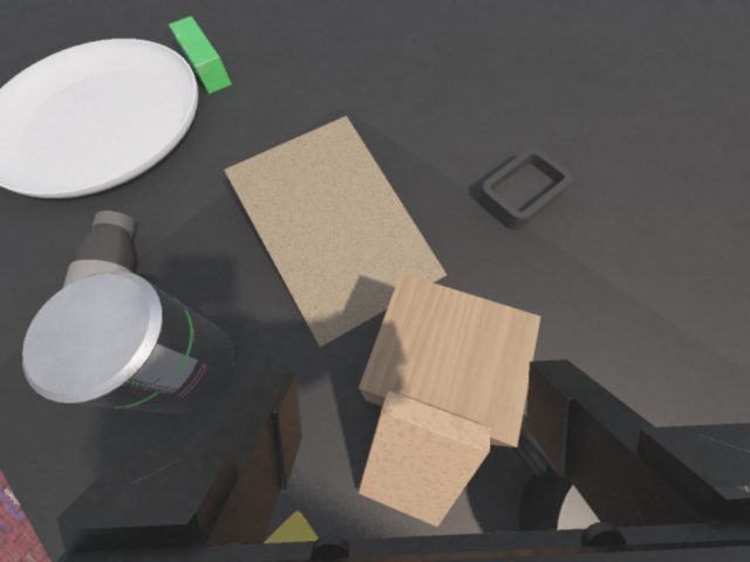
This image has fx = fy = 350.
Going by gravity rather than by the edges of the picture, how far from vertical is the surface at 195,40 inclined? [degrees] about 90°
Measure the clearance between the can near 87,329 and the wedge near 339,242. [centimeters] about 6.2 cm
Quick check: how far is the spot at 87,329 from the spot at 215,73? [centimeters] about 35.0 cm
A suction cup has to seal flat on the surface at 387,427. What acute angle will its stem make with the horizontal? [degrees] about 31°
